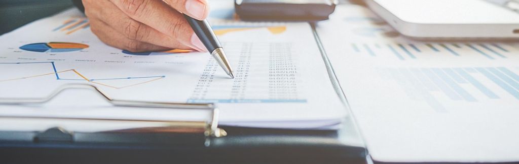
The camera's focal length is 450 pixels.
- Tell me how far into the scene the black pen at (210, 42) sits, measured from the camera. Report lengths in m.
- ~0.306 m
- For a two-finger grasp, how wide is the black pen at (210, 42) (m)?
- ~0.009 m
